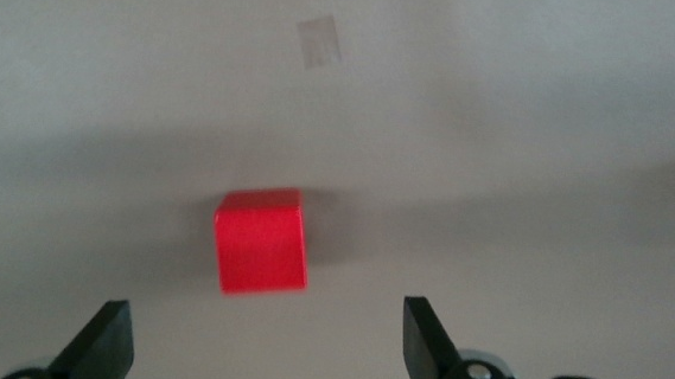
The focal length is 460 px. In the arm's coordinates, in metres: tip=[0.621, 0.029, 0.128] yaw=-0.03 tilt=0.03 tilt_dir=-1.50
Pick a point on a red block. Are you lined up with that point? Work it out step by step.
Red block: pixel (256, 223)
Spot straight below the gripper: (280, 224)
Error right in the picture ≈ -0.013 m
Error up in the picture ≈ 0.002 m
Picture right, in the arm's axes = (cos(yaw), sin(yaw)) = (cos(-0.03), sin(-0.03)) = (1.000, -0.030)
Picture up, in the arm's axes = (-sin(yaw), cos(yaw)) = (0.030, 1.000)
Move = error right × picture right + error up × picture up = -0.013 × (1.000, -0.030) + 0.002 × (0.030, 1.000) = (-0.013, 0.002) m
Target = tip + move = (0.621, 0.029) + (-0.013, 0.002) = (0.608, 0.031) m
Length of the move = √((-0.013)² + 0.002²) = 0.013 m
Lined up (within 0.02 m)? 0.013 < 0.02, so yes
